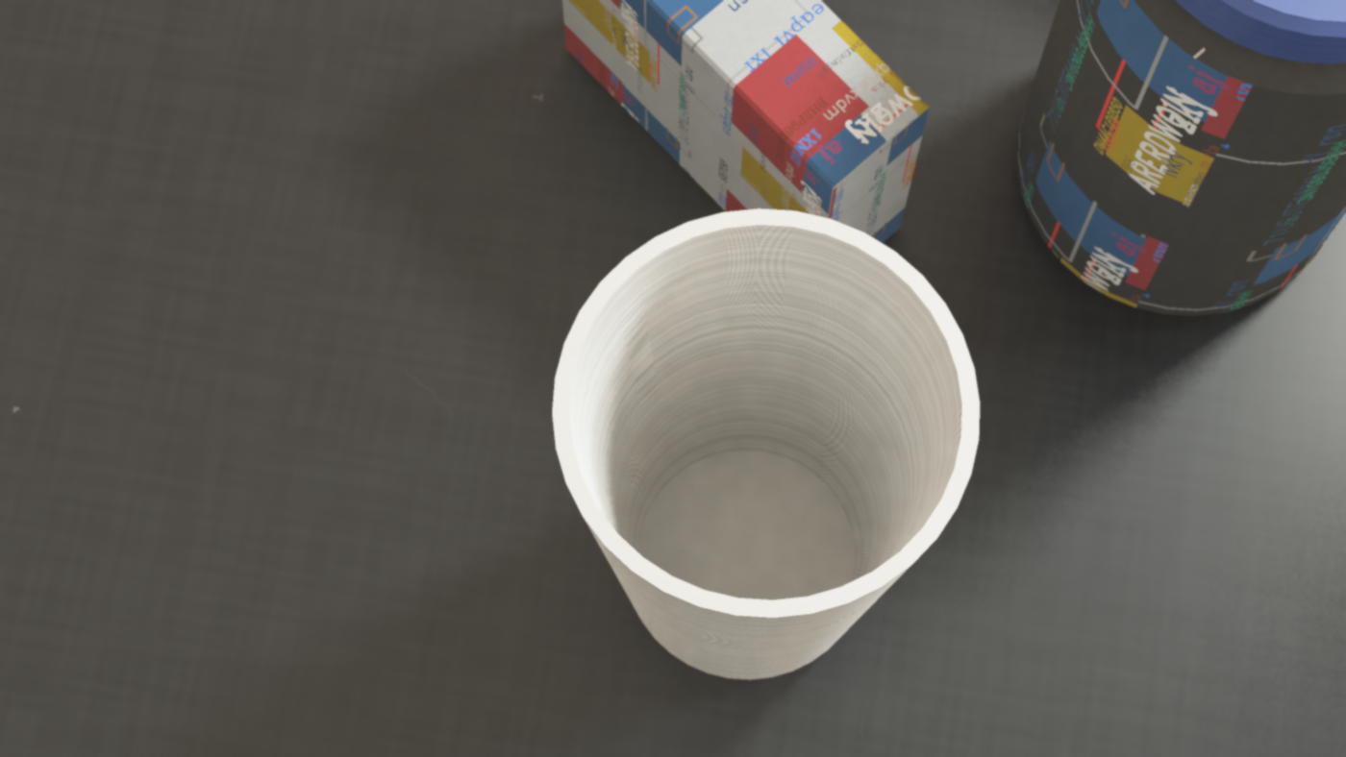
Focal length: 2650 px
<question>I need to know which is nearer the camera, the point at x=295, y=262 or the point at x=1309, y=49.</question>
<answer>The point at x=1309, y=49.</answer>
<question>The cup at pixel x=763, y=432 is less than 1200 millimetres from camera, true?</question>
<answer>Yes.</answer>
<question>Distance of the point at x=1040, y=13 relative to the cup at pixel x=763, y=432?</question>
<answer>126 millimetres.</answer>
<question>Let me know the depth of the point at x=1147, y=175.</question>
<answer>527 millimetres.</answer>
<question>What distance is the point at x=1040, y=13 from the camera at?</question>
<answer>618 millimetres.</answer>
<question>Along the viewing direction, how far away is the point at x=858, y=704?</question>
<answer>569 millimetres.</answer>
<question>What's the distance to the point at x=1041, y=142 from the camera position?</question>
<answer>568 millimetres.</answer>
